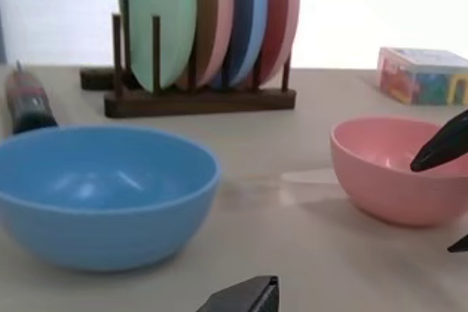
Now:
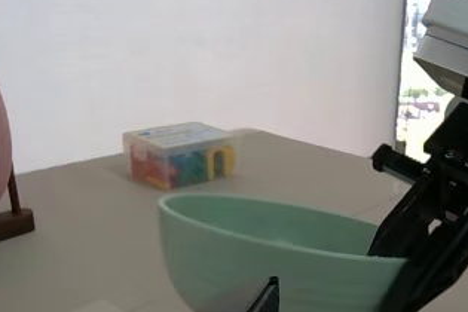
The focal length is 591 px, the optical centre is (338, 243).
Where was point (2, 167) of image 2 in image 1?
[284, 49]
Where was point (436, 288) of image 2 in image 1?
moved
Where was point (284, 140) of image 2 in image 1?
out of view
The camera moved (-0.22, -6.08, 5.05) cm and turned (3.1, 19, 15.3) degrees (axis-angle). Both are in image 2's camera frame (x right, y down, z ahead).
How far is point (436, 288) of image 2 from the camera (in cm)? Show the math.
In image 1: it moved, so can't triangulate
Depth ≈ 25.9 cm
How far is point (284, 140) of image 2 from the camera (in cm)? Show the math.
In image 1: out of view, so can't triangulate
Depth ≈ 92.9 cm
